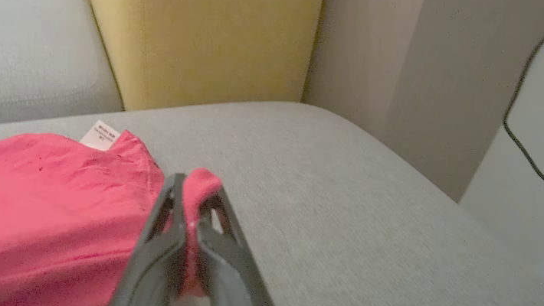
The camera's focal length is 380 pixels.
Depth to pixel column 136, row 186, please.
28.1 cm

what depth is pixel column 374, row 193 at
37.3 cm

Please compare pixel column 309, row 89 and pixel column 502, row 44 and say which is nearer to the camera.
Pixel column 502, row 44

Camera-to-pixel column 306, row 112 range?
51.9 cm

How far is pixel column 239, row 21 from me, looking through this camera?
55.2 cm

What is the direct line distance between pixel column 437, row 17 and pixel column 309, row 89?
24.1 cm

Give the depth of pixel column 437, row 17 relative to the camera.
50.8 cm

How far apart, point to point, are pixel column 239, row 21 and pixel column 374, row 193?
32.3 cm

